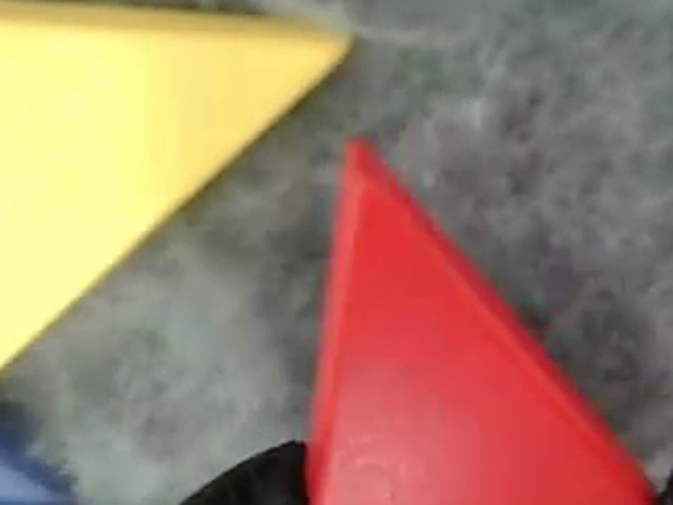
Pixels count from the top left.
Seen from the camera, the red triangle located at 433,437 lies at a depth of eleven centimetres.
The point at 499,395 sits eleven centimetres from the camera.
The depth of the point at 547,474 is eleven centimetres.
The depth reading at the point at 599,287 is twelve centimetres.
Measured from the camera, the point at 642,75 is eleven centimetres away.
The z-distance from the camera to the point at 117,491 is fourteen centimetres.
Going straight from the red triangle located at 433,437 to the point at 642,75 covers five centimetres.
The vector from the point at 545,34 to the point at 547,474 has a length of five centimetres.
